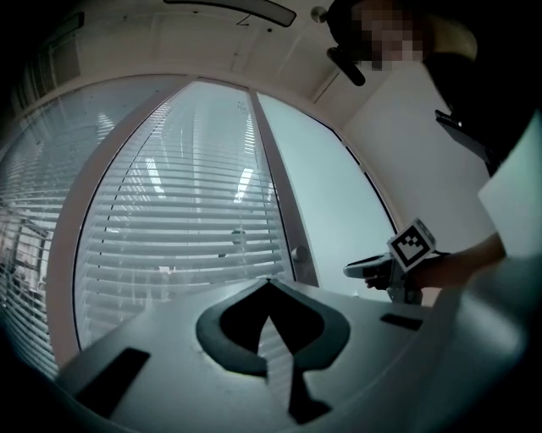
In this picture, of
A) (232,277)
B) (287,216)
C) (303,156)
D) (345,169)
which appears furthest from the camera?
(345,169)

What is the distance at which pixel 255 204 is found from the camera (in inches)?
10.83

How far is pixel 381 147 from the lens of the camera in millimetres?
936

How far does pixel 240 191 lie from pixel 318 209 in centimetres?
25.8

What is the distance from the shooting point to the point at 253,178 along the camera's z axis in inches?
12.01

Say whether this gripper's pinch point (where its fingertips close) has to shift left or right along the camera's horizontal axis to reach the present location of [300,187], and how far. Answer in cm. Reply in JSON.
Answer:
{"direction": "right", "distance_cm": 8.7}

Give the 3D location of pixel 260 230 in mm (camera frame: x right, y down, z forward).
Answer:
(-22, 28, 251)

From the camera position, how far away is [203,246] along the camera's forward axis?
194mm

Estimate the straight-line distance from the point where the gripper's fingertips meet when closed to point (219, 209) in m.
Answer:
0.178

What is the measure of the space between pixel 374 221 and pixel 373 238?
0.143 m

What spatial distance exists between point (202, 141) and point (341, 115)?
1900mm

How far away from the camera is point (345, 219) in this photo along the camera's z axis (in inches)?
17.78

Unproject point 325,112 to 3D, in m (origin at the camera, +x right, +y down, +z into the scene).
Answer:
(0.850, -1.650, 1.588)

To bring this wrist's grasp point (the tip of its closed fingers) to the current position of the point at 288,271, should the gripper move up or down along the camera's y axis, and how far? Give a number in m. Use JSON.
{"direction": "down", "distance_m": 0.049}

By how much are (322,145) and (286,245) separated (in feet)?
2.615

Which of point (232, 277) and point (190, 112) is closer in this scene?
point (232, 277)

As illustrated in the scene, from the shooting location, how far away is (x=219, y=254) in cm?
20.0

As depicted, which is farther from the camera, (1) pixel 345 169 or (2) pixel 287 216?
(1) pixel 345 169

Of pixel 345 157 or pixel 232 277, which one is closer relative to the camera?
pixel 232 277

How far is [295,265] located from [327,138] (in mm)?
1070

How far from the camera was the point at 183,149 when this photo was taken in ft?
0.848

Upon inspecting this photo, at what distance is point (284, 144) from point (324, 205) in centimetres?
33.4

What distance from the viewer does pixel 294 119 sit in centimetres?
80.8

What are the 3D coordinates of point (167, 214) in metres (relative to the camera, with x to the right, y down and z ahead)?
(-0.183, -0.004, 0.188)

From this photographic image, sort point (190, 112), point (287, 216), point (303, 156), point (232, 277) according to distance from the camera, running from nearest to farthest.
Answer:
point (232, 277) → point (287, 216) → point (190, 112) → point (303, 156)

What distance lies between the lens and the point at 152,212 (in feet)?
0.577

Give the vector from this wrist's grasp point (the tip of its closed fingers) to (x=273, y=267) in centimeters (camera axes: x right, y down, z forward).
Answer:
(-0.5, 4.1, 11.5)
